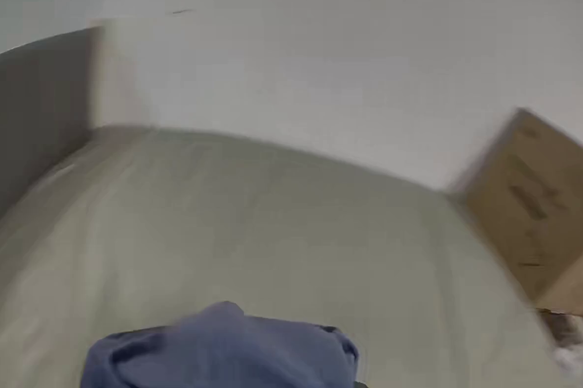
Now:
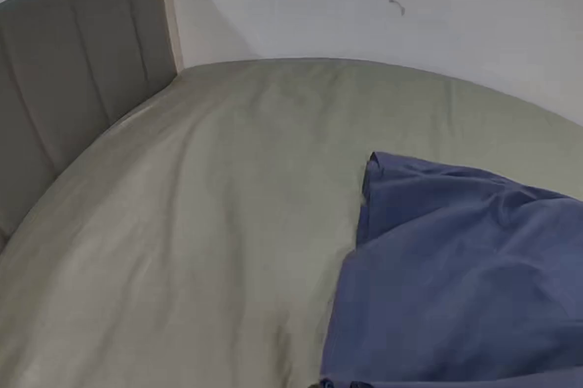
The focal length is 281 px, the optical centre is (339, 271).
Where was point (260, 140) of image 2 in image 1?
[133, 213]
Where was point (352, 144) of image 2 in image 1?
[183, 219]
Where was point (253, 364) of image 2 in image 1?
[111, 327]
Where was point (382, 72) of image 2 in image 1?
[236, 150]
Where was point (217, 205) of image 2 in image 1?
[104, 254]
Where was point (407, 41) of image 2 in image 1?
[264, 122]
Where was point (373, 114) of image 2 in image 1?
[207, 194]
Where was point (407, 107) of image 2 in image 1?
[234, 186]
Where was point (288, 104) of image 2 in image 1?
[156, 184]
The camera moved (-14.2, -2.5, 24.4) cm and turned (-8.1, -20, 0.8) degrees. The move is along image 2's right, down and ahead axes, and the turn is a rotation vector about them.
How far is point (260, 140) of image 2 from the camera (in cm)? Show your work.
Match in image 1: (133, 213)
Lens distortion: too large to triangulate
Depth ≈ 31.1 cm
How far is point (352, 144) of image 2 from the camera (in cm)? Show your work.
Match in image 1: (183, 219)
Lens distortion: too large to triangulate
Depth ≈ 31.2 cm
